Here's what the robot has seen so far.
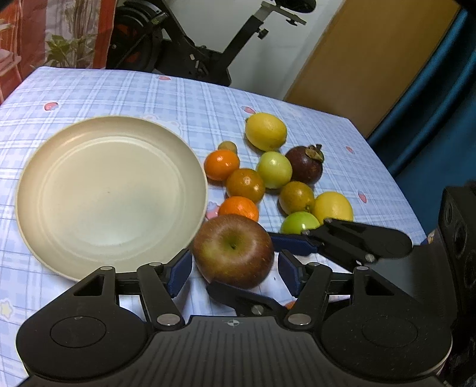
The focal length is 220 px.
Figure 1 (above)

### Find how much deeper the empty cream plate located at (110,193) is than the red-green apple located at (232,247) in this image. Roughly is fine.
It's 4 cm deeper.

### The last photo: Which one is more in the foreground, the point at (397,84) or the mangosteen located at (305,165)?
It's the mangosteen located at (305,165).

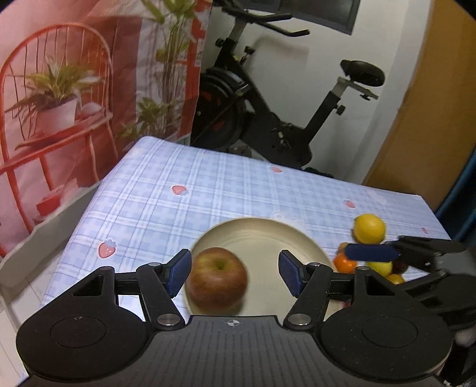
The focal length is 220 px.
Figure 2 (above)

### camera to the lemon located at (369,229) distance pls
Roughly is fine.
Around 32 cm.

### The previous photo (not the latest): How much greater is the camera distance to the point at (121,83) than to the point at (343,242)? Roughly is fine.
Close to 16 cm.

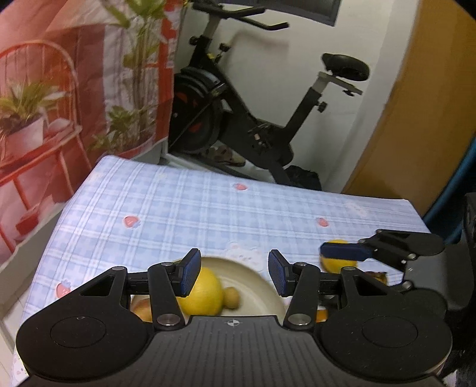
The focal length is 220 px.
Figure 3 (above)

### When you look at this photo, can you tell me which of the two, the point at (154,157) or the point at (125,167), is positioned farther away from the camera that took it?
It's the point at (154,157).

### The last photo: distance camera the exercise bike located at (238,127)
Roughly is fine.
Somewhere near 105 cm.

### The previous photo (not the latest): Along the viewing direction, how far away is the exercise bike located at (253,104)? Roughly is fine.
I'd say 103 cm.

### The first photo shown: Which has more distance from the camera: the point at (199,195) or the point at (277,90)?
The point at (277,90) is the more distant one.

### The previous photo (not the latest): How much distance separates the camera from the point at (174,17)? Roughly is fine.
Maybe 62 cm.

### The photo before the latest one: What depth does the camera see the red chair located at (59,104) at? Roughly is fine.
Roughly 45 cm.

